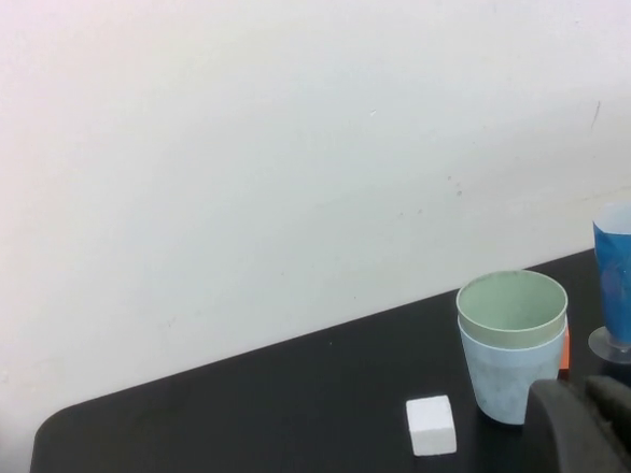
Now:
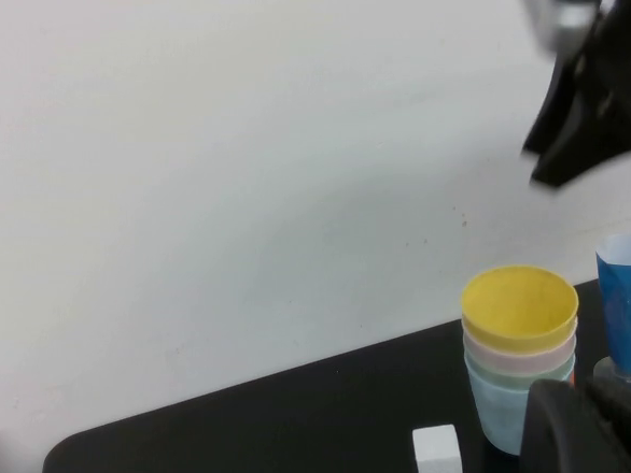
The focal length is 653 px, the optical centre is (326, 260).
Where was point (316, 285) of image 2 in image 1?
[309, 256]
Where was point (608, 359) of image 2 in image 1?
[603, 329]
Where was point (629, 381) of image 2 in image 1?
[624, 350]
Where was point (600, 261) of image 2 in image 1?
[597, 230]
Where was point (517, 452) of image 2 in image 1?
[512, 421]
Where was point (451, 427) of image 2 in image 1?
[445, 398]
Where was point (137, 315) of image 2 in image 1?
[127, 287]
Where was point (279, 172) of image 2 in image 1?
[270, 140]
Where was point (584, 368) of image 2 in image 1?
[578, 337]
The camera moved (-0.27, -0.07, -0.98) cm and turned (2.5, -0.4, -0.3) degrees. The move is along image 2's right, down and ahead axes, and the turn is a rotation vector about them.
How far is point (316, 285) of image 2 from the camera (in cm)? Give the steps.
Same point in image 1: (309, 256)
Lens distortion: small
With the camera's turn undone = (309, 256) rotated by (-2.5, 0.4, 0.3) degrees = (313, 284)
Parallax in x = 313 − 316 = -3 px, too small to triangulate
Depth ≈ 65.5 cm
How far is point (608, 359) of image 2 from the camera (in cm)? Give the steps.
Same point in image 1: (603, 329)
Lens distortion: small
With the camera's turn undone = (603, 329) rotated by (-2.5, 0.4, 0.3) degrees = (610, 360)
Parallax in x = 610 − 608 = 2 px, too small to triangulate
Depth ≈ 60.5 cm
